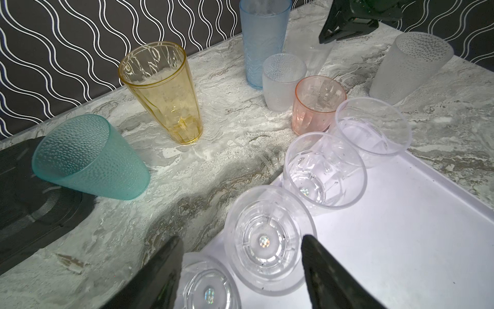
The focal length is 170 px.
I need to know whether the teal tumbler near (85, 158) is less than 20 inches from the hand's fingertips.
Answer: Yes.
Hey, is the tray near (410, 240) within 4 inches of your fingertips right now?
Answer: No.
